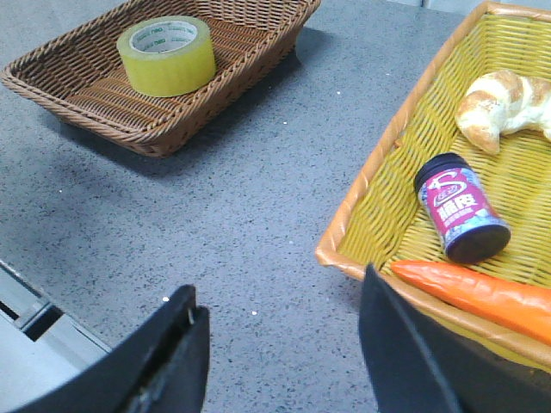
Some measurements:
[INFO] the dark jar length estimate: 8.8 cm.
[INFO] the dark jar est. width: 4.4 cm.
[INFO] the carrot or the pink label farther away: The pink label.
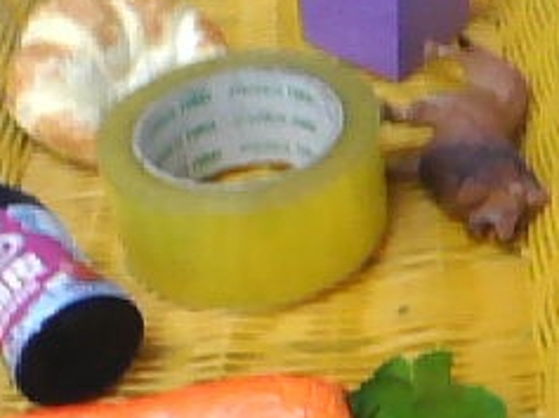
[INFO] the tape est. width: 10.2 cm.
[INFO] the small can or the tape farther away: The tape.
